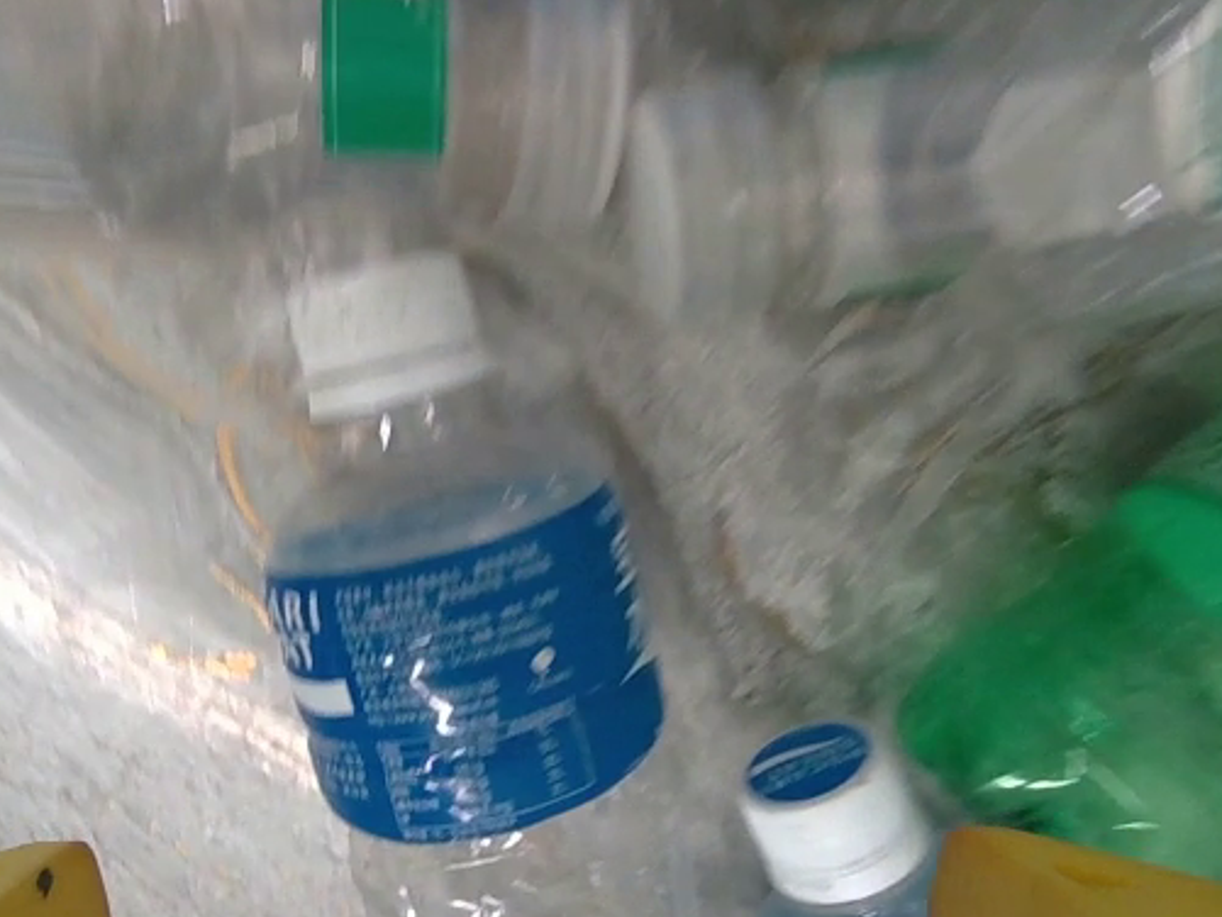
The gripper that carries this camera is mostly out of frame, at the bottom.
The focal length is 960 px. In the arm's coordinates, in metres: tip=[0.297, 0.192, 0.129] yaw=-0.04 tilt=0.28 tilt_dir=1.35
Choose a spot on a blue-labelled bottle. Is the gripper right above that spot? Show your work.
Blue-labelled bottle: at (462, 669)
Spot straight below the gripper: (502, 706)
Error right in the image ≈ -0.005 m
Error up in the image ≈ 0.007 m
Image right, in the arm's axes = (cos(yaw), sin(yaw)) = (cos(-0.04), sin(-0.04)) = (0.999, -0.040)
Image up, in the arm's axes = (-sin(yaw), cos(yaw)) = (0.040, 0.999)
Move = error right * image right + error up * image up = -0.005 * (0.999, -0.040) + 0.007 * (0.040, 0.999) = (-0.005, 0.007) m
Goal = tip + move = (0.297, 0.192) + (-0.005, 0.007) = (0.292, 0.199) m
Distance to move = sqrt((-0.005)^2 + 0.007^2) = 0.009 m
Lined up (within 0.02 m)? 0.009 < 0.02, so yes
